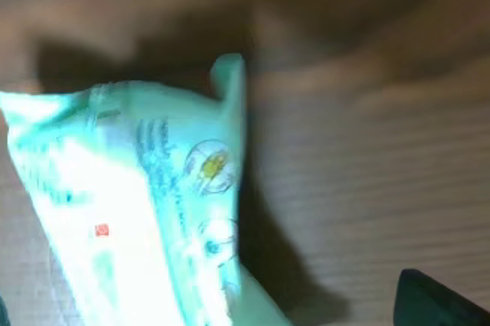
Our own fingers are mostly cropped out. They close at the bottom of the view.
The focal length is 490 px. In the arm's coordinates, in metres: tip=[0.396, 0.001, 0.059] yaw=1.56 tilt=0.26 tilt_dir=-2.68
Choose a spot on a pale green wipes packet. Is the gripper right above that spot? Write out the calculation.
Pale green wipes packet: pixel (127, 148)
Spot straight below the gripper: (204, 249)
Gap right in the picture ≈ -0.020 m
Gap up in the picture ≈ 0.029 m
Picture right, in the arm's axes = (cos(yaw), sin(yaw)) = (cos(1.56), sin(1.56)) = (0.011, 1.000)
Picture up, in the arm's axes = (-sin(yaw), cos(yaw)) = (-1.000, 0.011)
Move = gap right · picture right + gap up · picture up = -0.020 · (0.011, 1.000) + 0.029 · (-1.000, 0.011) = (-0.029, -0.020) m
Goal = tip + move = (0.396, 0.001) + (-0.029, -0.020) = (0.367, -0.019) m
Length of the move = √((-0.029)² + (-0.020)²) = 0.035 m
Lined up (within 0.02 m)? 0.035 ≥ 0.02, so no
